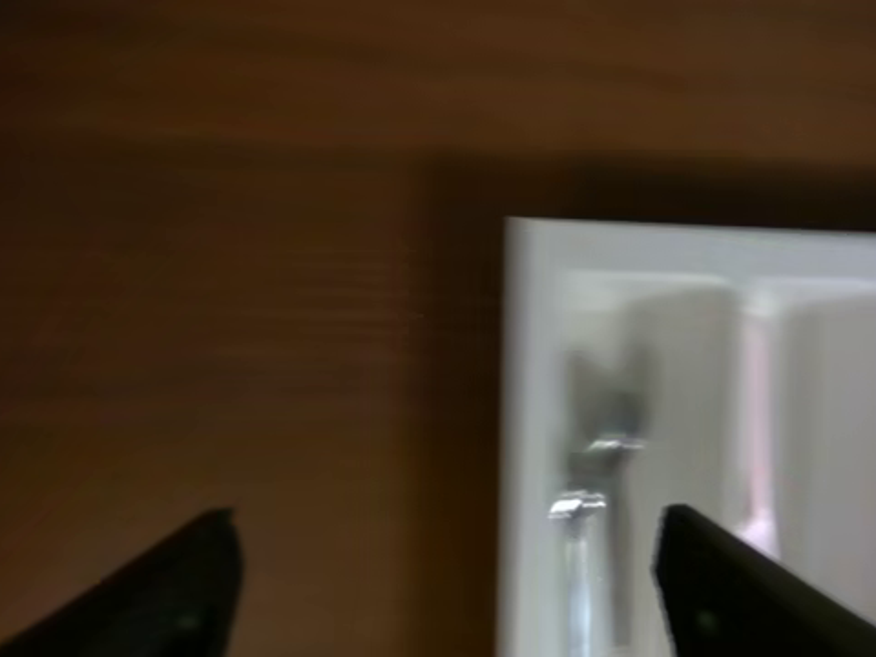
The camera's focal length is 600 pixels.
Measured left/right from the fingertips, the tray @ (533, 365) sits 33 millimeters to the right.
The gripper's remaining advance to be level with the tray @ (533, 365) is 134 millimeters.
